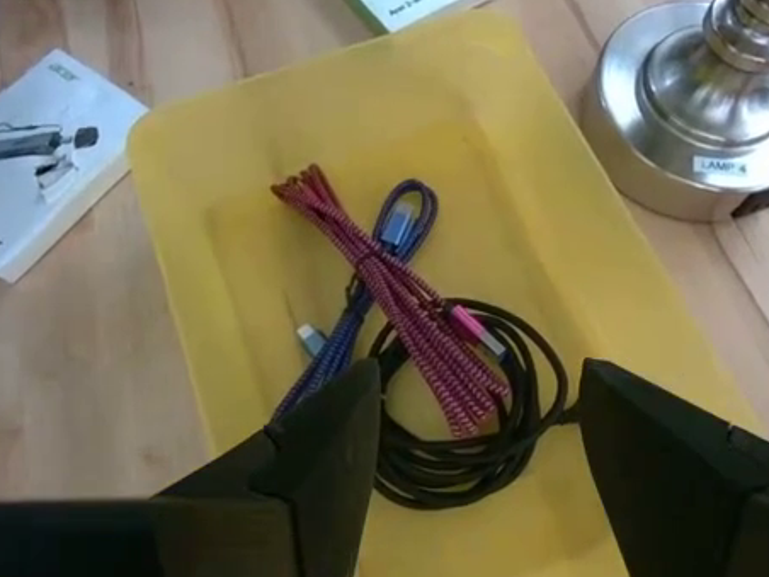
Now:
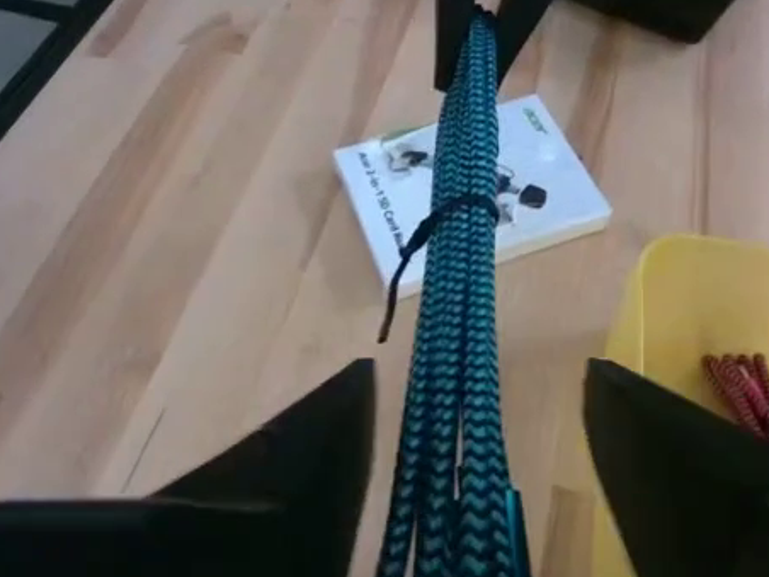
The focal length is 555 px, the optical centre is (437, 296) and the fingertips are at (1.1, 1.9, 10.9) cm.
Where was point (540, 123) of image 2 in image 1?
[70, 72]
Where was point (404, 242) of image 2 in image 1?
out of view
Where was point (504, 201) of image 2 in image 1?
[62, 153]
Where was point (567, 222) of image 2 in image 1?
[123, 142]
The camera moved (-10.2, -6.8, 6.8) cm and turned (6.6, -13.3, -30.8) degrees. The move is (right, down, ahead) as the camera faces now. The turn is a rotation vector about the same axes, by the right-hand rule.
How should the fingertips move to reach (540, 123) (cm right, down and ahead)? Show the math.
Same point in image 1: (70, 72)
Lens distortion: small
Without the rotation = (70, 72) rotated by (-6.6, 13.3, 30.8) degrees = (363, 54)
Shift in x = 363 - 540 = -177 px
Pixels from centre = 363 - 437 = -74 px
Depth = (focal length · move right - pixels from centre · move ahead) / shift = (555 · (-10.2) - (-74) · 6.8) / (-177) = (-5661 - (-503.2)) / (-177) = -5157.8 / (-177) = 29.1 cm
Right of the camera = (x - centre x) · depth / focal length = (540 - 437) · 29.1 / 555 = 5.4 cm
Down from the camera = (y - centre y) · depth / focal length = (123 - 296) · 29.1 / 555 = -9.1 cm
Offset = (right, down, depth) - fingertips = (5.4, -9.1, 29.1) - (1.1, 1.9, 10.9) = (4.3, -11.0, 18.2) cm
Is that point where the fingertips would close? no
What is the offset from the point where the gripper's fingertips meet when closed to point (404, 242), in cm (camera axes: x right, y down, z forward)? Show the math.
Same point in image 1: out of view, so can't triangulate
Estimated depth ≈ 25.4 cm
Right of the camera = (x - centre x) · depth / focal length = (404 - 437) · 25.4 / 555 = -1.5 cm
Down from the camera = (y - centre y) · depth / focal length = (242 - 296) · 25.4 / 555 = -2.5 cm
Offset = (right, down, depth) - fingertips = (-1.5, -2.5, 25.4) - (1.1, 1.9, 10.9) = (-2.6, -4.4, 14.5) cm
Is that point where the fingertips would close? no
